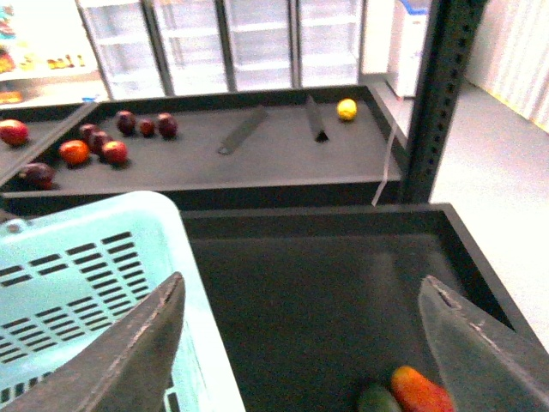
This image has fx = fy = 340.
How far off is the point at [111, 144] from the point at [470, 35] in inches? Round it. 43
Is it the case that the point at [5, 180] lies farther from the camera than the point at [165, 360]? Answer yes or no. yes
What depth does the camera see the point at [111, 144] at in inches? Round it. 47
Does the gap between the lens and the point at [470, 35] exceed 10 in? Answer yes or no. yes
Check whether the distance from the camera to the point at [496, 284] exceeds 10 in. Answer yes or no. yes
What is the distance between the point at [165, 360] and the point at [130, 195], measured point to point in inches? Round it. 10
